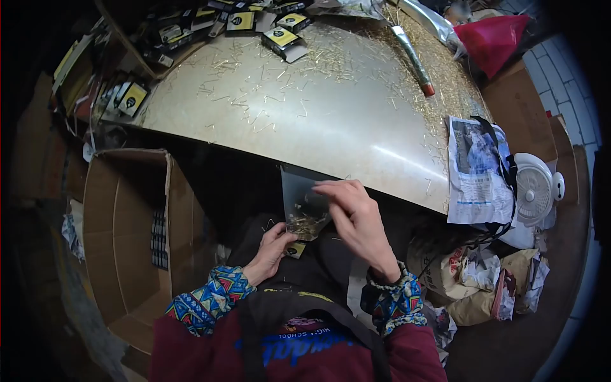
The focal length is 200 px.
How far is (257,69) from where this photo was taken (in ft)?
1.061

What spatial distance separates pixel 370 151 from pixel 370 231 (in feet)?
0.585

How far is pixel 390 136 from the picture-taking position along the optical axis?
36.1 centimetres

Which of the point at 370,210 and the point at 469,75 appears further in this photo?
the point at 469,75

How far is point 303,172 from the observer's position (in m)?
0.343

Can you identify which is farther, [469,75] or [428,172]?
[469,75]

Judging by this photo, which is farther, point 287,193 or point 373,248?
point 287,193

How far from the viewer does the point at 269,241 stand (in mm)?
389

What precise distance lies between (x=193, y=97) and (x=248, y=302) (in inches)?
15.18

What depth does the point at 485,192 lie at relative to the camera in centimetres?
33.1

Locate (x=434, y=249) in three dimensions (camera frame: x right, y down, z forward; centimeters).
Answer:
(57.8, 24.2, 73.8)

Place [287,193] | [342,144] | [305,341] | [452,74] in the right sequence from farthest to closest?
[452,74] → [287,193] → [342,144] → [305,341]

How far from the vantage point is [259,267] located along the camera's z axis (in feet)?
1.152

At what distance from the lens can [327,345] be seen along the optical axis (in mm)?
204

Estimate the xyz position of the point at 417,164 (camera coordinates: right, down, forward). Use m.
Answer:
(0.234, -0.067, 0.369)

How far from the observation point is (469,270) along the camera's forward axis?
661mm

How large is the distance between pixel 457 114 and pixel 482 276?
80.7 cm

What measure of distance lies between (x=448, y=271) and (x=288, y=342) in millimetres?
757

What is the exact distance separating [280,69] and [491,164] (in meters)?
0.550

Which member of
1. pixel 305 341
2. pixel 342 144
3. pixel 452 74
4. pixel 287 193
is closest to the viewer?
pixel 305 341

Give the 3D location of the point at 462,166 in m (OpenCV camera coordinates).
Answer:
(0.387, -0.075, 0.374)

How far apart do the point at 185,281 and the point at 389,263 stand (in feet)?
1.553

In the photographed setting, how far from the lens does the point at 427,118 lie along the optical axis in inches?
15.04
